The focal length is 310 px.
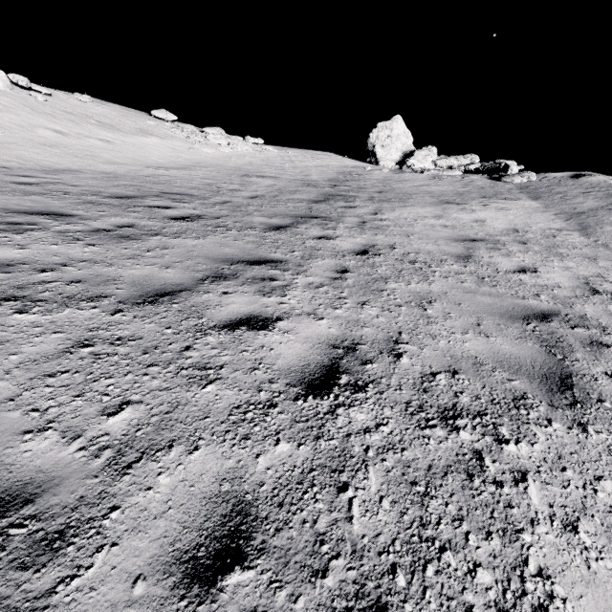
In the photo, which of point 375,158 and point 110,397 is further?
point 375,158

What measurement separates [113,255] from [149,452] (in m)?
3.54

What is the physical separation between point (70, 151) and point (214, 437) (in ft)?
47.7

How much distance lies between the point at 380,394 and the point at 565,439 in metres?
1.33

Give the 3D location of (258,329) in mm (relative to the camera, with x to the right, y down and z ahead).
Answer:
(-477, 236, 3082)

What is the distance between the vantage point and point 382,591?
4.31 ft

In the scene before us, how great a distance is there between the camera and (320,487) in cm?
170

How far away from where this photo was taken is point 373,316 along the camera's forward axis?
12.1 feet

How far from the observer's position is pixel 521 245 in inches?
303

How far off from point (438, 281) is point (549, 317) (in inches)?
60.8

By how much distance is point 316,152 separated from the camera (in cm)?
2278

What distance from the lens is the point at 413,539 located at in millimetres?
1510

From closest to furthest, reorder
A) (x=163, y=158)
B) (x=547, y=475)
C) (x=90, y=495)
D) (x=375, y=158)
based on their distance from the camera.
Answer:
(x=90, y=495), (x=547, y=475), (x=163, y=158), (x=375, y=158)

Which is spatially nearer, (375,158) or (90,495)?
(90,495)

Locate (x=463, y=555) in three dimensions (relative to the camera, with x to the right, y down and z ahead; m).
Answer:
(0.76, 1.20, 1.47)

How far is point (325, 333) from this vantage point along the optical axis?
10.5 ft

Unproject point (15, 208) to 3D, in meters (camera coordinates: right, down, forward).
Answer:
(-5.21, -1.74, 5.50)

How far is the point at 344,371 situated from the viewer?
2656 millimetres

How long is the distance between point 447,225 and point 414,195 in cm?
418

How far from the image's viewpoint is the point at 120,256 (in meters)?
4.35

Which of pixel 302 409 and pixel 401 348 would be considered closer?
pixel 302 409

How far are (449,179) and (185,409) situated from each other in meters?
17.7

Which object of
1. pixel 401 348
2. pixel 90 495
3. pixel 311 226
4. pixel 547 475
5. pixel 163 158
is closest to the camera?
pixel 90 495
